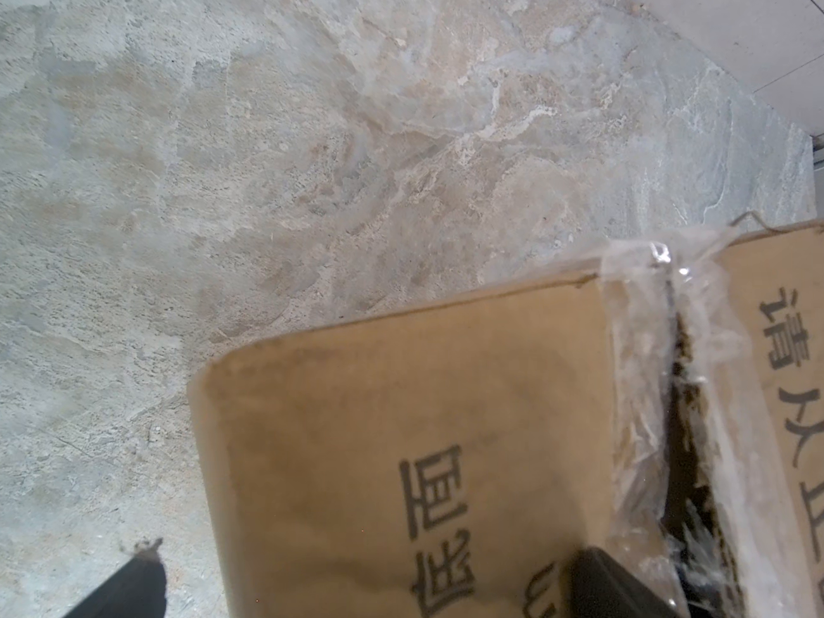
Say the move that gets the fingers lined up with the box seen at (405, 450). Report lengths in m. Number only. Count right and up as positive.
Answer:
[+0.007, +0.040]
